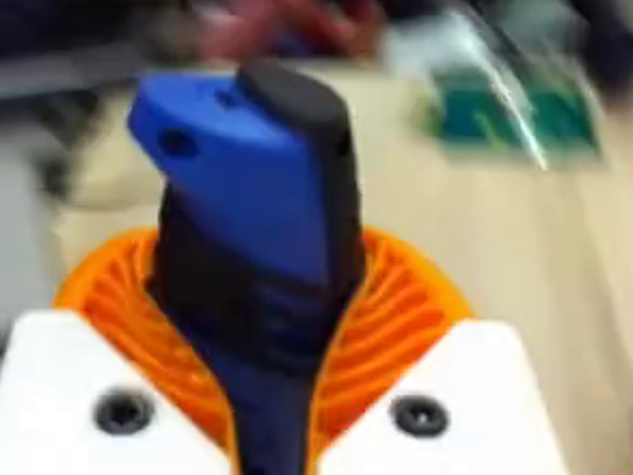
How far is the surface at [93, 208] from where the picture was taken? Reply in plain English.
In this image, the depth of the surface at [93, 208] is roughly 75.2 cm.
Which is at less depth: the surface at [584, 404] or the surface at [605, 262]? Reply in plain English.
Comparing how far the surface at [584, 404] and the surface at [605, 262] are from the camera, the nearer is the surface at [584, 404].
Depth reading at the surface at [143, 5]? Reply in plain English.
The surface at [143, 5] sits 130.9 cm from the camera.
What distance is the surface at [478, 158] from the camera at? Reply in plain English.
The range from the camera to the surface at [478, 158] is 80.7 cm.
